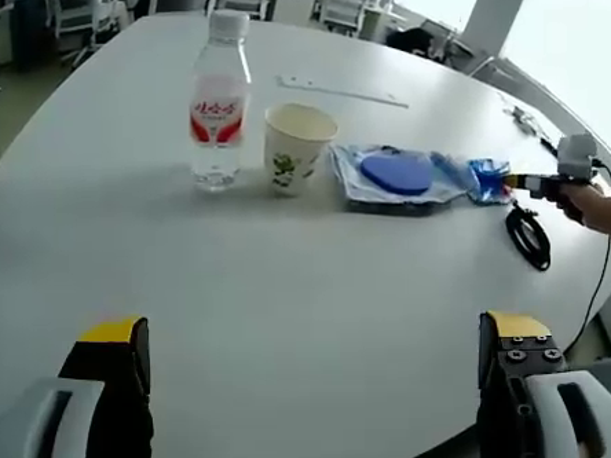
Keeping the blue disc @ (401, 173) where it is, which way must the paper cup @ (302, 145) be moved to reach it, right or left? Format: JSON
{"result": "right"}

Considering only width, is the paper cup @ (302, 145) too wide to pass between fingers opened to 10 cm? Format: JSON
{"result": false}

